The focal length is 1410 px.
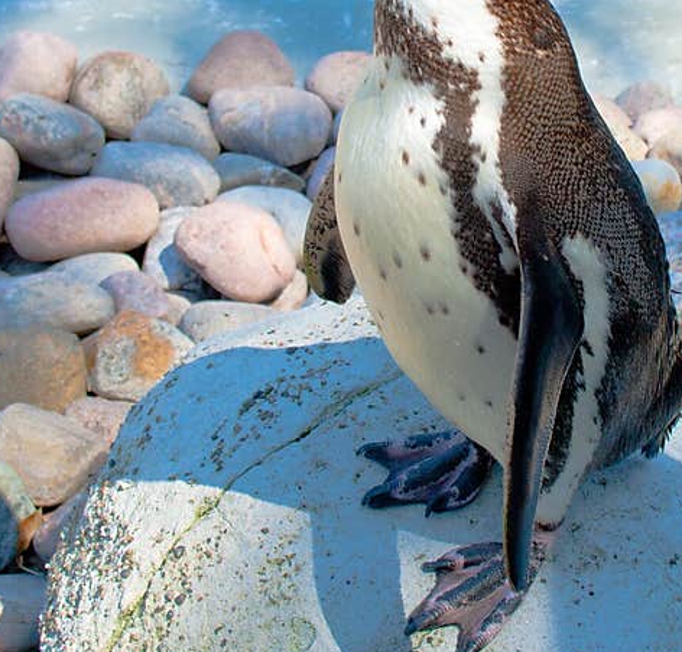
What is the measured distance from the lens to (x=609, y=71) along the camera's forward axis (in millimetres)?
4052

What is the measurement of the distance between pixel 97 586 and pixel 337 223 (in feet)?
2.10

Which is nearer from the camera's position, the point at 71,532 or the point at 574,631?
the point at 574,631

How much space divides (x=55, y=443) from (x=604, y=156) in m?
1.37

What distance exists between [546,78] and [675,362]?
1.69 feet

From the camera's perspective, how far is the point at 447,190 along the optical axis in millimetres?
1588

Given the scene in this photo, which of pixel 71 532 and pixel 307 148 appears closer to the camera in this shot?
pixel 71 532

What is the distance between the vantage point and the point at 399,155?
1610mm

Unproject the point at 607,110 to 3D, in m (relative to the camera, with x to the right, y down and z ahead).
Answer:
(0.70, -0.56, 3.65)

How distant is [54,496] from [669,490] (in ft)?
3.85

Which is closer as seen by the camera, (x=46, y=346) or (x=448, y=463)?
(x=448, y=463)

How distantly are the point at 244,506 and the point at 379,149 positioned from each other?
0.63 m

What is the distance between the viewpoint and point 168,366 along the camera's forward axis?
2.90 m

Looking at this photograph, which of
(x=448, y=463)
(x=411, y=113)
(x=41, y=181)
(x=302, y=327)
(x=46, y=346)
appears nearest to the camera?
(x=411, y=113)

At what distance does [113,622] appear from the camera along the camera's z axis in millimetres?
2013

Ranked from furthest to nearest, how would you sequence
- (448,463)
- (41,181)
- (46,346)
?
(41,181), (46,346), (448,463)

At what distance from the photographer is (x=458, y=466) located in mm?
2000

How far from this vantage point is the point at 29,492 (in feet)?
8.63

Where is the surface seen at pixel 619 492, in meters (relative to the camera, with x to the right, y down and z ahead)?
(0.39, 0.23, 1.99)

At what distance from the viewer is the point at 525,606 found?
6.01 feet

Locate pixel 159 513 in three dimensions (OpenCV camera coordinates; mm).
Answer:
(-257, 267, 2077)

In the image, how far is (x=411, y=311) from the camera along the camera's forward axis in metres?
1.71

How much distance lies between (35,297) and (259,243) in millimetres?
486
